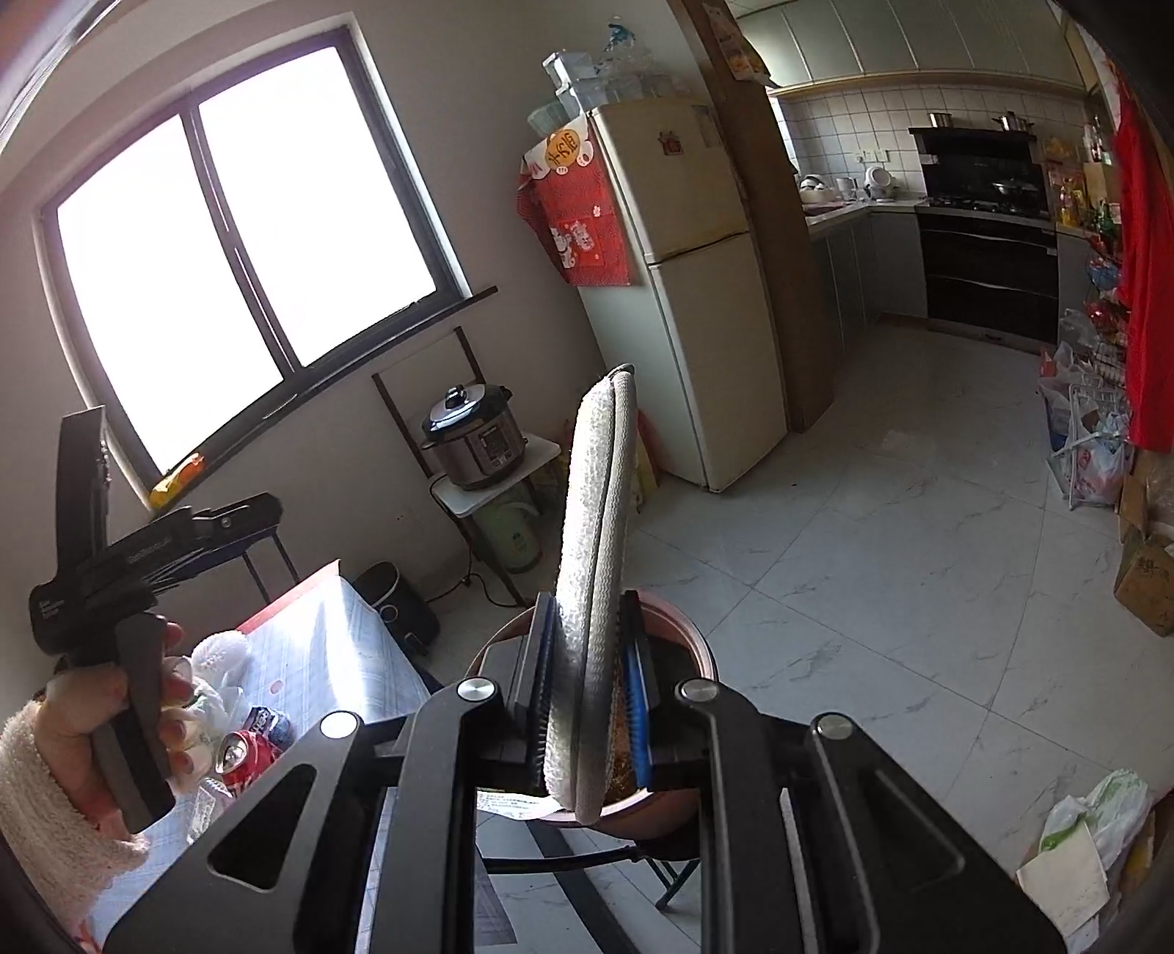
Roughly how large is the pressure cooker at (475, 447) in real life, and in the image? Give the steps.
Real size ≈ 32.5 cm
Edge pixels: (457, 384), (486, 486)
Apparent size = √((486 − 457)² + (486 − 384)²) = 106 px
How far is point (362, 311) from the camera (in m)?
1.45
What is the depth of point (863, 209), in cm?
187.8
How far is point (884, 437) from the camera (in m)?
1.54
